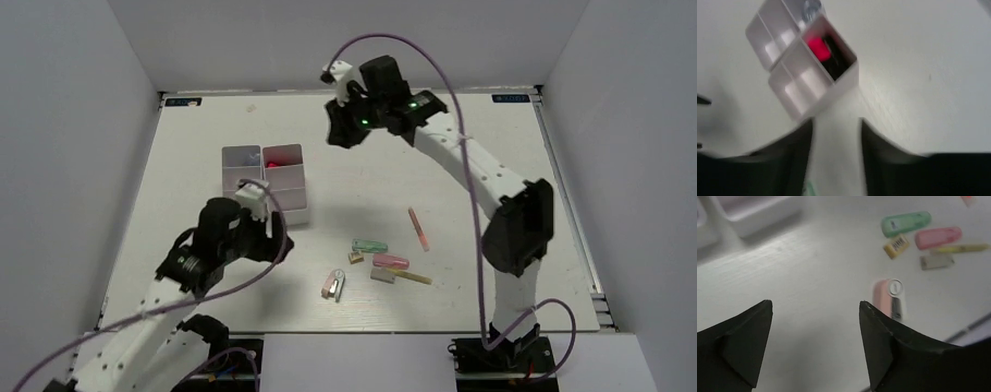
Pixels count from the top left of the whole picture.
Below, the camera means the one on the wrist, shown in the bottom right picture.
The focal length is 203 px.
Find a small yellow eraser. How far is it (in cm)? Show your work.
Position in the image: (896, 246)
Edge pixels: (887, 253), (906, 238)
Size in pixels = √((906 − 887)² + (253 − 238)²) = 24 px
True size ≈ 3.5 cm
Distance = focal length × true size / size in pixels = 203 × 3.5 / 24 = 29.6 cm
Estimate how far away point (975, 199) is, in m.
0.349
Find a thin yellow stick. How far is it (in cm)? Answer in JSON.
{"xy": [960, 249], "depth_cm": 32.7}
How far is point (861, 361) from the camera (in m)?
0.287
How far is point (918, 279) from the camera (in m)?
0.315
